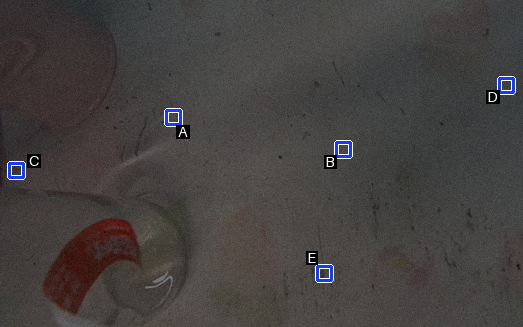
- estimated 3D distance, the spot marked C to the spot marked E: 29.1 centimeters
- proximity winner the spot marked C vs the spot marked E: the spot marked E
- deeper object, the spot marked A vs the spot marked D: the spot marked A
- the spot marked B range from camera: 23.6 centimeters
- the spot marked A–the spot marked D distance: 22.1 centimeters
